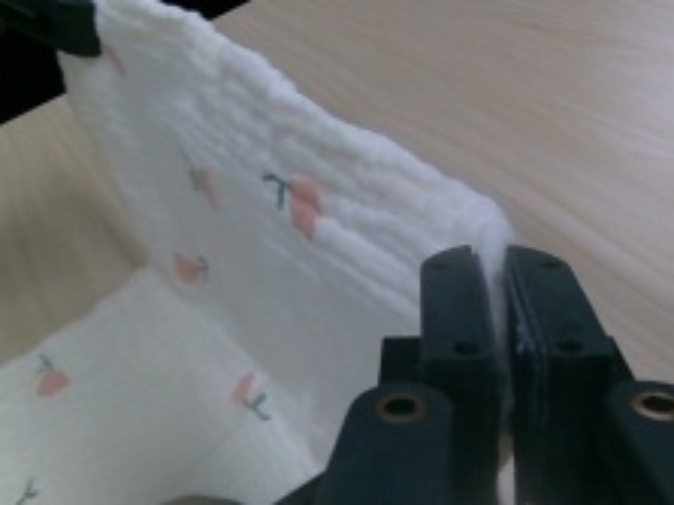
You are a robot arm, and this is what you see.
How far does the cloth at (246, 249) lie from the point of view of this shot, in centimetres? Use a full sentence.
The distance from the camera to the cloth at (246, 249) is 22.5 centimetres.
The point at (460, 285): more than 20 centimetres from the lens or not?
no
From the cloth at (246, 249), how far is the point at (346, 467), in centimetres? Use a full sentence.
The real-world distance between the cloth at (246, 249) and the point at (346, 467) is approximately 16.8 centimetres.
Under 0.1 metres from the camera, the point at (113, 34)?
no
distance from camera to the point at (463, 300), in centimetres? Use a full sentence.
From where the picture was taken, the point at (463, 300) is about 8.7 centimetres away.
